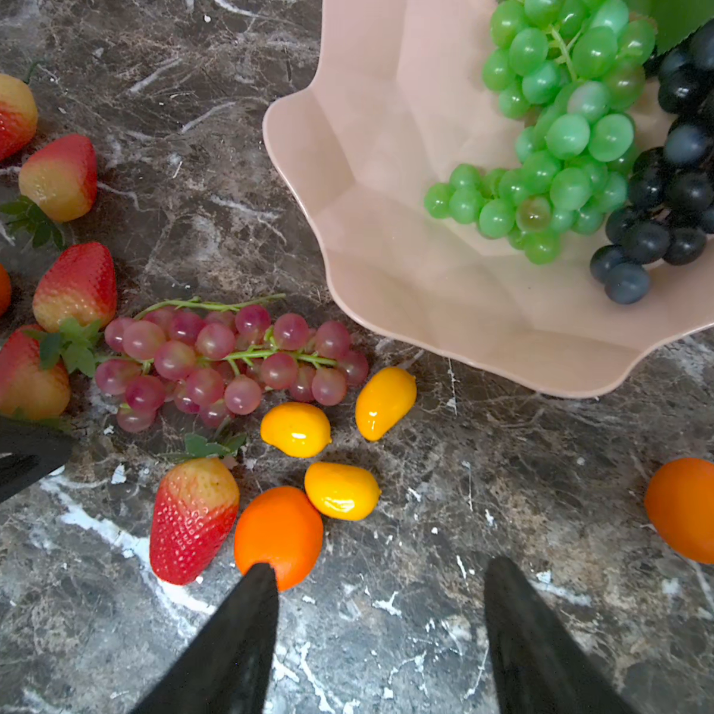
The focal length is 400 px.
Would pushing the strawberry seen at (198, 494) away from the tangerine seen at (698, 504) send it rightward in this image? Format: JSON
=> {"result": "no"}
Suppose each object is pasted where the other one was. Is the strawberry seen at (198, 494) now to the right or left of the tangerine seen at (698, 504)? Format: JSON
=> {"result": "right"}
